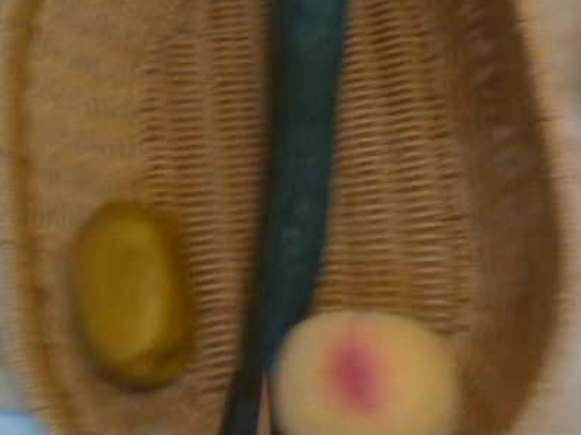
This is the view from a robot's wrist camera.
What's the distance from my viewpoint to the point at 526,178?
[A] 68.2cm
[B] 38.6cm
[B]
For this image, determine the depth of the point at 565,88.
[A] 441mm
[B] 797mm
[A]
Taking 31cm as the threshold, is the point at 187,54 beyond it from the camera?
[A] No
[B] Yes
[B]
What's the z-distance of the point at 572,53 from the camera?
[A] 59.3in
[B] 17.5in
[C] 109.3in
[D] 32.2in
[B]
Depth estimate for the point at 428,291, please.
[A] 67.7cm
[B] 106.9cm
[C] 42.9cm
[C]
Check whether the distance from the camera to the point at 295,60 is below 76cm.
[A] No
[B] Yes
[B]
